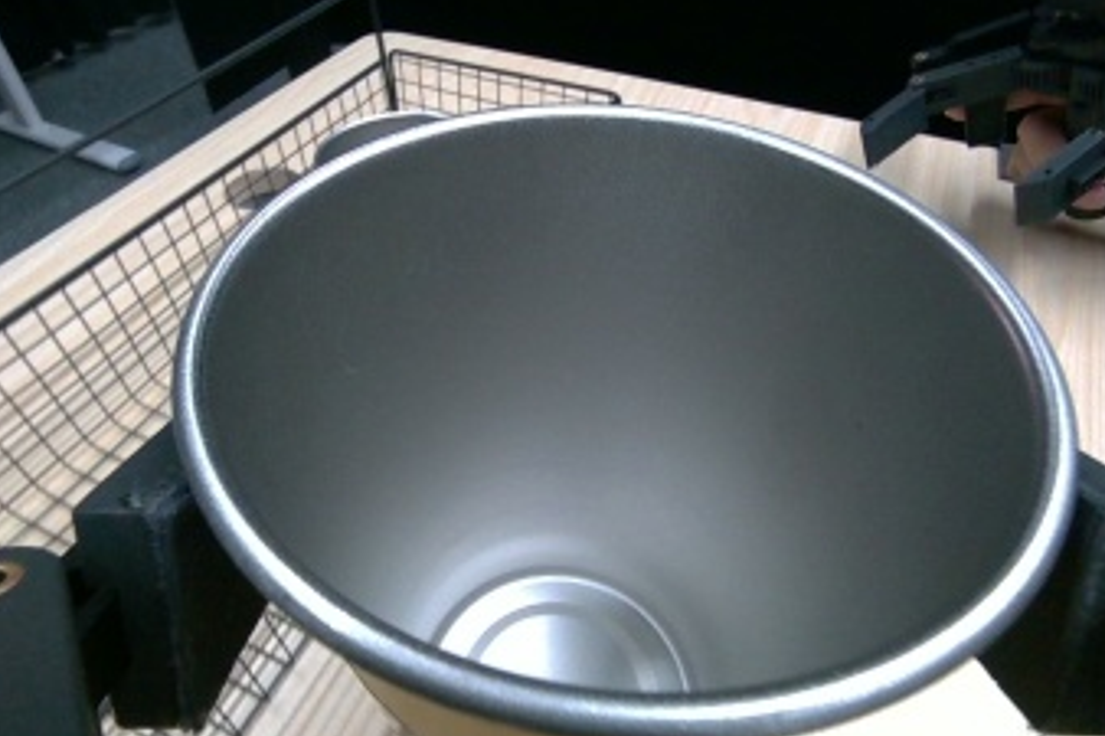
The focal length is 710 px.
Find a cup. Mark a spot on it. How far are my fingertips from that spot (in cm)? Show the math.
Where the fingertips would meet: pixel (580, 400), depth ≈ 11.4 cm
Cup: pixel (612, 420), depth ≈ 12.6 cm
Ahead = object depth − fingertip depth = 12.6 − 11.4 = 1.2 cm
Right of the fingertips ≈ 0.7 cm
Down from the fingertips ≈ 0.4 cm
Straight-line distance = √(ahead² + right² + down²) = √(1.2² + 0.7² + 0.4²) = 1.4 cm
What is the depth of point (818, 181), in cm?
8.1
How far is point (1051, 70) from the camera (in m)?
0.328
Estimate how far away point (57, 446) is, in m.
0.315
